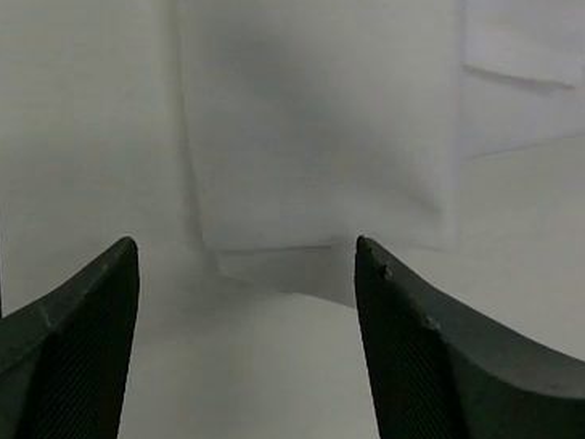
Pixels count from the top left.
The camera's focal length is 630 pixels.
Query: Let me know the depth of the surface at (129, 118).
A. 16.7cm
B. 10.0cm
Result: A
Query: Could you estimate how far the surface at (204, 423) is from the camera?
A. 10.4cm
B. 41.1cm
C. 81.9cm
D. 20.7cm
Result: D
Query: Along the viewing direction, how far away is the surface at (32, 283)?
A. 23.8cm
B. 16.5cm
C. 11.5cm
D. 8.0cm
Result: B
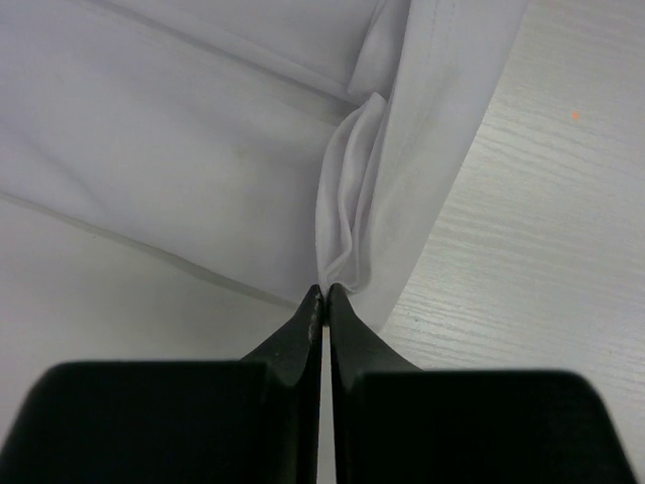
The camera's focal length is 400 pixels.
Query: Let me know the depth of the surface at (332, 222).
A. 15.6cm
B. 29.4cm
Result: A
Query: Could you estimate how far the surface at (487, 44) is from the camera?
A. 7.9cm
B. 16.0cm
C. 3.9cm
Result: B
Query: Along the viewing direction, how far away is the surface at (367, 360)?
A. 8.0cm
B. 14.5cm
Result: A
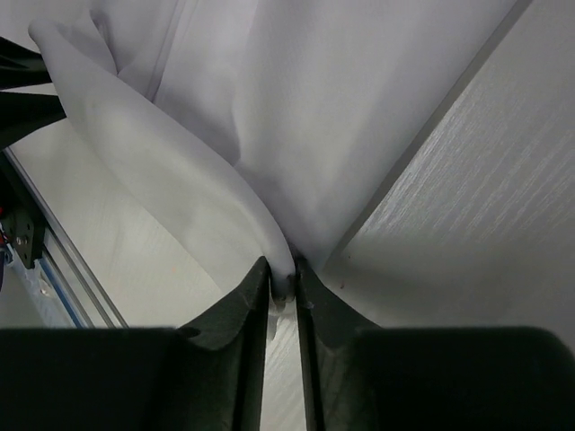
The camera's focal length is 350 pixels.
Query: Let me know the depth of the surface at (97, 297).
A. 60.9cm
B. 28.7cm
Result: B
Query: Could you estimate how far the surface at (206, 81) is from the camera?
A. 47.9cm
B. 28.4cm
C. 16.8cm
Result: C
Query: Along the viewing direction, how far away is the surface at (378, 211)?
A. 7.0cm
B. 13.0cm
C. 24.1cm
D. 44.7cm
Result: B
